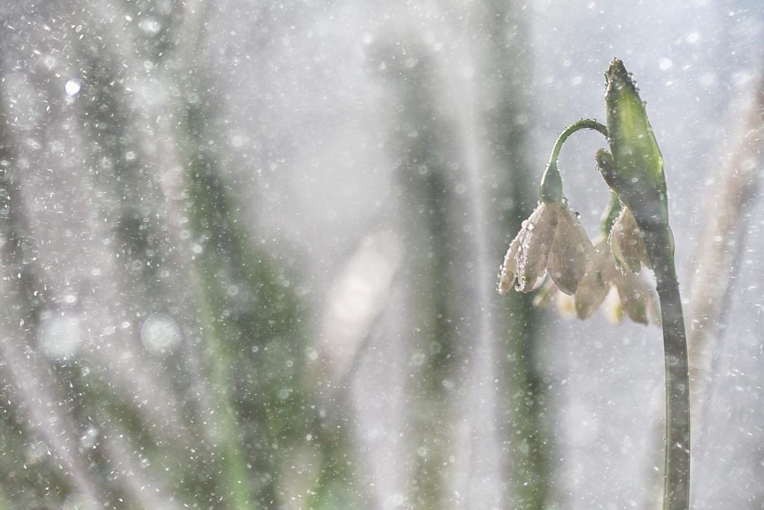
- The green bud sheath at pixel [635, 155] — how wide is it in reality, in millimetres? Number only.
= 11
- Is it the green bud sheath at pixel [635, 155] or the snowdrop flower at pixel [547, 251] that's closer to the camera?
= green bud sheath
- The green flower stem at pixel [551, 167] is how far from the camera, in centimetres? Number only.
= 14
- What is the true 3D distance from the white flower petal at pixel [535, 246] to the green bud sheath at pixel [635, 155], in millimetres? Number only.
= 34
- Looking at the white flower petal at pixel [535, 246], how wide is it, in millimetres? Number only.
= 7
